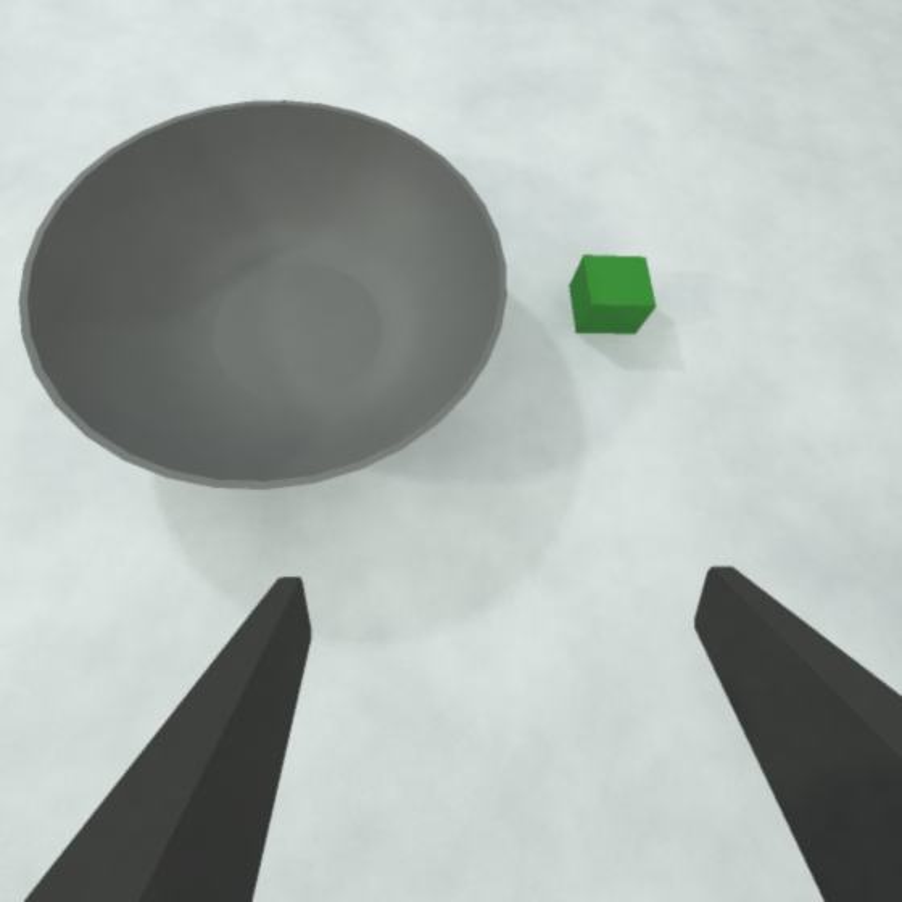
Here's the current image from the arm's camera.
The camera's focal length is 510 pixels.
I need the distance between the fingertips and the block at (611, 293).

0.183 meters

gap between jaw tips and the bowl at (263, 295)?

0.207 meters

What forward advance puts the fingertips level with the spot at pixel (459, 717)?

0.042 meters

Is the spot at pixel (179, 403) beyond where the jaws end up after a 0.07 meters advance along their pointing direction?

yep

